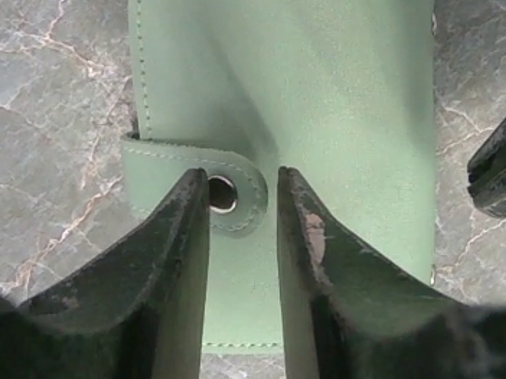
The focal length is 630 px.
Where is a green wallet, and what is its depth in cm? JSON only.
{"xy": [283, 56], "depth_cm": 15.2}
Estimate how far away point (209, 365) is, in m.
0.196
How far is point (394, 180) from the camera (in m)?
0.161
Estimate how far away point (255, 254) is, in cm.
17.0
